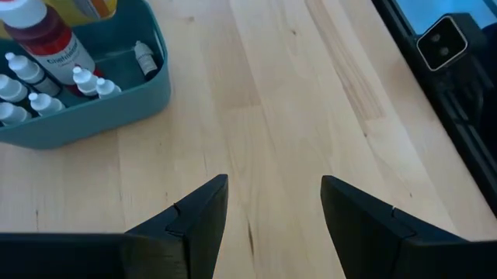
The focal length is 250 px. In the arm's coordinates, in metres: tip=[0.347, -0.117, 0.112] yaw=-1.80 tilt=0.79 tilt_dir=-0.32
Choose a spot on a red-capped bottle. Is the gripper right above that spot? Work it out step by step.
Red-capped bottle: pixel (36, 28)
Where the gripper would land: (250, 221)
Error right in the image ≈ -0.156 m
Error up in the image ≈ 0.114 m
Image right, in the arm's axes = (cos(yaw), sin(yaw)) = (cos(-1.80), sin(-1.80)) = (-0.227, -0.974)
Image up, in the arm's axes = (-sin(yaw), cos(yaw)) = (0.974, -0.227)
Move = error right × image right + error up × image up = -0.156 × (-0.227, -0.974) + 0.114 × (0.974, -0.227) = (0.146, 0.126) m
Goal = tip + move = (0.347, -0.117) + (0.146, 0.126) = (0.493, 0.009) m
Length of the move = √(0.146² + 0.126²) = 0.193 m
Lined up (within 0.02 m)? 0.193 ≥ 0.02, so no
